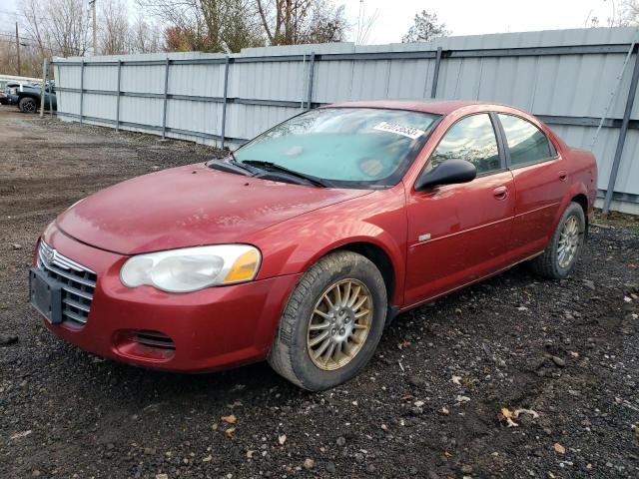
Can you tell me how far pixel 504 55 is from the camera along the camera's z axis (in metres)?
8.06

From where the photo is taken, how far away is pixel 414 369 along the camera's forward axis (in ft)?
9.98

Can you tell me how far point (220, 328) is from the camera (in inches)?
89.8

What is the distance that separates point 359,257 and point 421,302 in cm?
74

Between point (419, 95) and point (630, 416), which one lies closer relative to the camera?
point (630, 416)

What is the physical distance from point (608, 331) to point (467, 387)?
1493mm

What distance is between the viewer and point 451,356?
3.22m

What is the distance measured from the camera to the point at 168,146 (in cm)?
1516

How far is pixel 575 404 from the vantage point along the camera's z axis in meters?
2.77

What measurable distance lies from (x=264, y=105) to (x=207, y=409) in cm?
1058

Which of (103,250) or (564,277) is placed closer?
(103,250)

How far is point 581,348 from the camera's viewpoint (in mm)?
3432

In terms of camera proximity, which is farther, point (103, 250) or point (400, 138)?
point (400, 138)

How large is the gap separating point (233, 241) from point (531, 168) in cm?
270

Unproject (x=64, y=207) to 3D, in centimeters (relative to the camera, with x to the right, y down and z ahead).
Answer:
(-335, -43, 690)

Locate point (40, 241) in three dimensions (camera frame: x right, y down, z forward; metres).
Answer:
(-1.52, 0.01, 2.86)

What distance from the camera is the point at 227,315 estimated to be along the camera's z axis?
89.7 inches

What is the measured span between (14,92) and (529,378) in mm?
33145

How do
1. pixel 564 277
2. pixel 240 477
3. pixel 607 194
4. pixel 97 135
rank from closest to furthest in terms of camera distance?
1. pixel 240 477
2. pixel 564 277
3. pixel 607 194
4. pixel 97 135

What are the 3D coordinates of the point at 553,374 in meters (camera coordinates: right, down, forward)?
(1.37, 0.79, 3.08)

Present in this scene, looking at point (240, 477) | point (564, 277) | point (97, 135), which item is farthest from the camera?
point (97, 135)

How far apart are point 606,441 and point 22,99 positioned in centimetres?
3163

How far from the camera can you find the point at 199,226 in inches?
96.5
